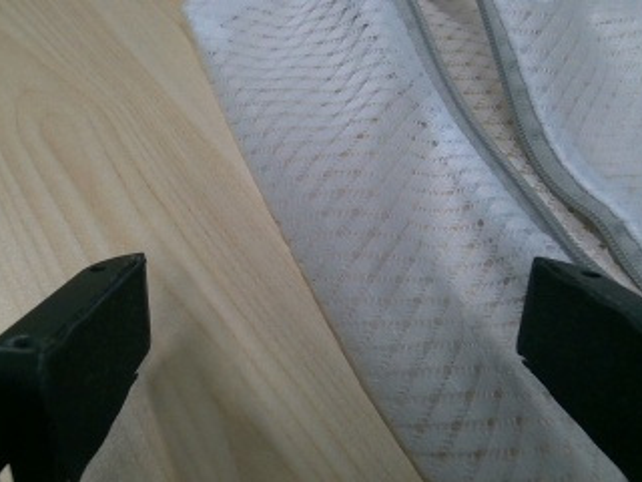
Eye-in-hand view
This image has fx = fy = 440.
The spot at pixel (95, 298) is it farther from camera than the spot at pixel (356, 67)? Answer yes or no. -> No
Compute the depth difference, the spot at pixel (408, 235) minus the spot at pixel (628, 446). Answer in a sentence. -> The camera's distance to the spot at pixel (408, 235) is greater than its distance to the spot at pixel (628, 446) by 5.1 centimetres.
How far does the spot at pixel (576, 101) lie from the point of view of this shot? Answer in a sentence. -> The camera sees the spot at pixel (576, 101) at a depth of 14.0 centimetres.
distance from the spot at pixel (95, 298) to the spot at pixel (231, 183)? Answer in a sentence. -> The estimated distance from the spot at pixel (231, 183) to the spot at pixel (95, 298) is 6.5 centimetres.
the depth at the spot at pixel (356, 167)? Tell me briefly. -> The spot at pixel (356, 167) sits 12.4 centimetres from the camera.
